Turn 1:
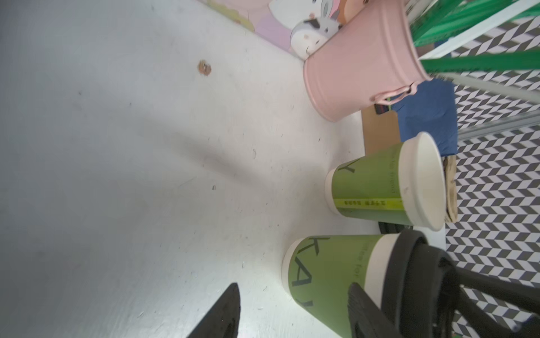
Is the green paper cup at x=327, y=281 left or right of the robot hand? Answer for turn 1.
right

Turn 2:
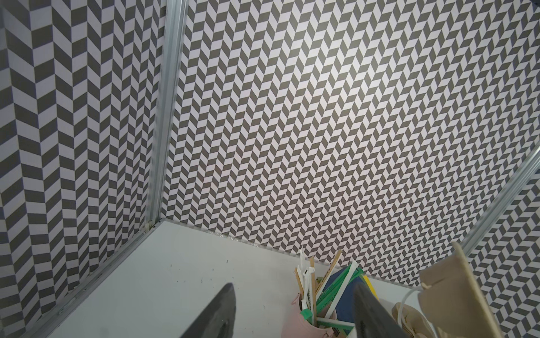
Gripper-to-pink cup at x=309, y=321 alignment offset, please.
right by 0.049 meters; down by 0.343 meters

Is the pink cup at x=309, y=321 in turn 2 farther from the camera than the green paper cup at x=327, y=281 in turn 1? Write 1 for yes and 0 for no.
1

